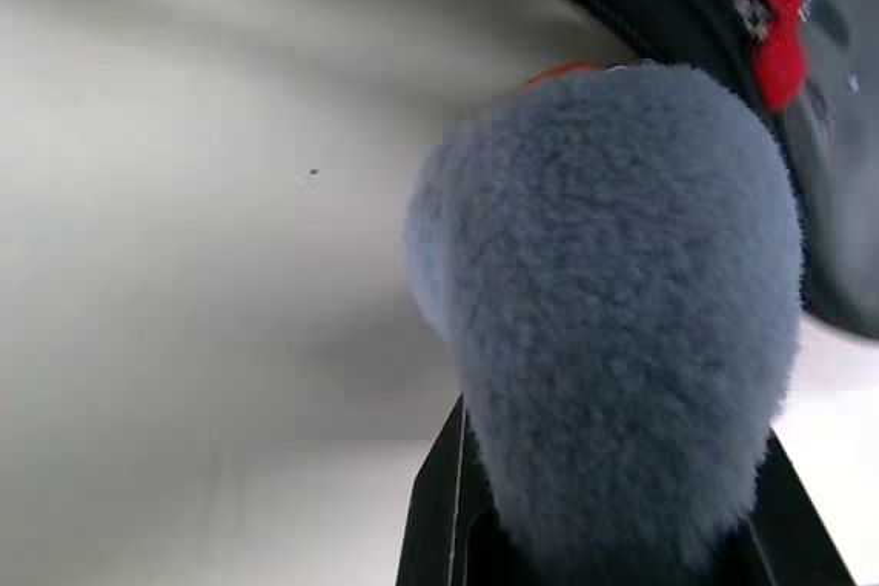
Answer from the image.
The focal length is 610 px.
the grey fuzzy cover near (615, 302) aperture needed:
36mm.
